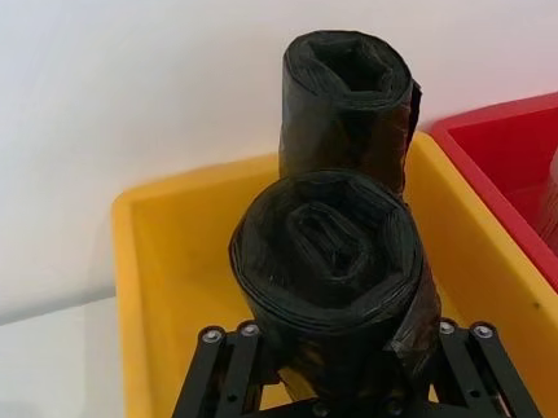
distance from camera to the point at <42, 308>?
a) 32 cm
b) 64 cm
a)
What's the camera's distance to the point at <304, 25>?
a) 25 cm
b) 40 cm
a)
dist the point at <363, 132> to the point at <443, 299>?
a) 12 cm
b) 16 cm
b)
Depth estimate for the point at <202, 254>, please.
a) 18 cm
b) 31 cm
b)
